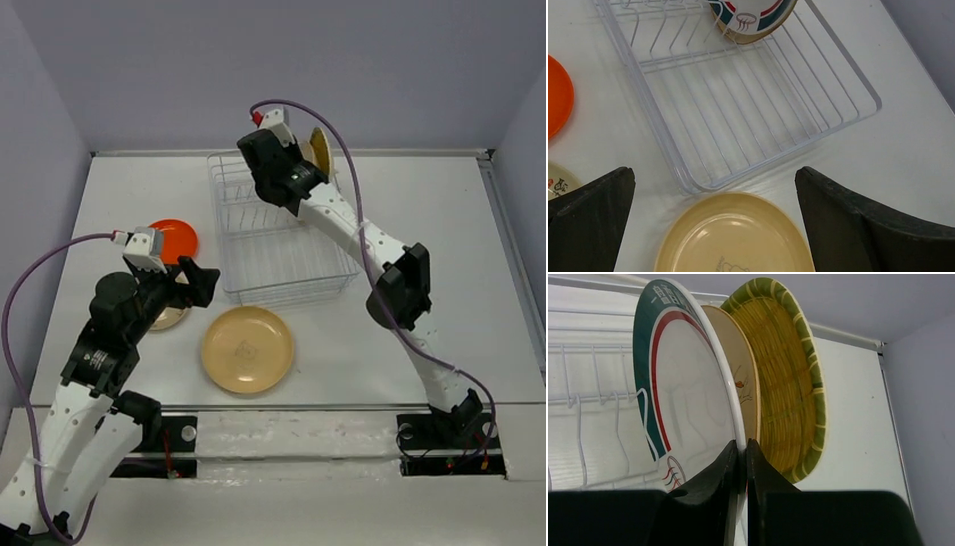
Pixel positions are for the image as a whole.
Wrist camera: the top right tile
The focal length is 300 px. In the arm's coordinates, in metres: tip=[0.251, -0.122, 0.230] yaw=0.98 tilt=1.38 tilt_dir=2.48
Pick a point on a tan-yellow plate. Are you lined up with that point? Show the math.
Tan-yellow plate: pixel (736, 266)
Going straight down, the gripper lands at: (655, 237)
Error right in the image ≈ 0.099 m
Error up in the image ≈ -0.029 m
Image right, in the arm's axes = (cos(yaw), sin(yaw)) = (cos(0.98), sin(0.98)) = (0.557, 0.830)
Image up, in the arm's axes = (-sin(yaw), cos(yaw)) = (-0.830, 0.557)
Move = error right · image right + error up · image up = 0.099 · (0.557, 0.830) + (-0.029) · (-0.830, 0.557) = (0.079, 0.066) m
Goal = tip + move = (0.251, -0.122) + (0.079, 0.066) = (0.330, -0.056) m
Length of the move = √(0.079² + 0.066²) = 0.103 m
Lined up (within 0.02 m)? 0.103 ≥ 0.02, so no
